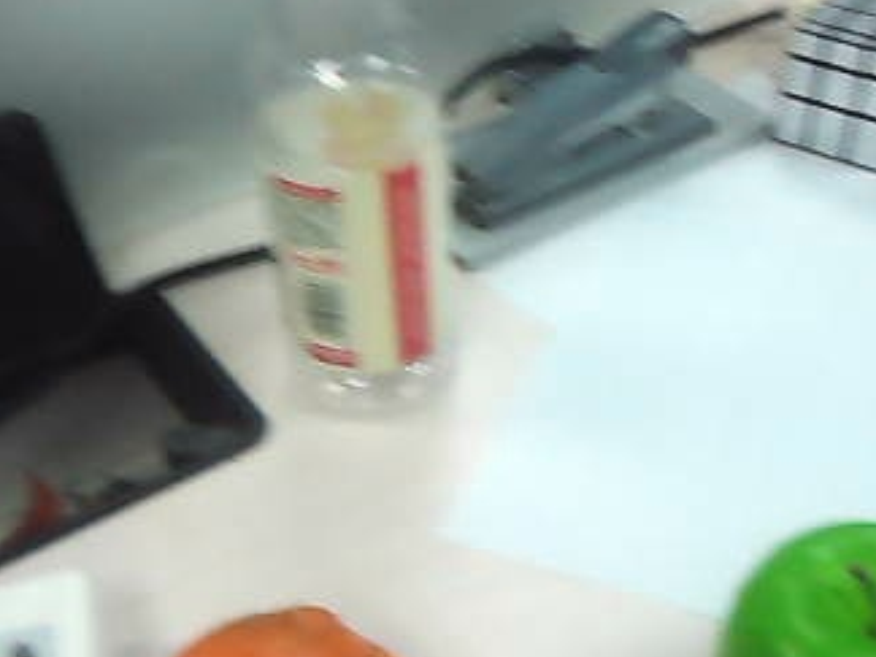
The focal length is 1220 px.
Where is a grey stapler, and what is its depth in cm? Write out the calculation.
Position in the image: (628, 114)
Endpoints: (552, 74), (613, 195)
Size in the image = sqrt((613 - 552)^2 + (195 - 74)^2) = 136 px
Physical size ≈ 6.0 cm
Distance from the camera = focal length * physical size / size in the image = 1220 * 6.0 / 136 = 53.8 cm
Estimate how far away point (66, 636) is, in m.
0.346
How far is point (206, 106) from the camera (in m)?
0.525
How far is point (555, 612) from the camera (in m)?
0.390
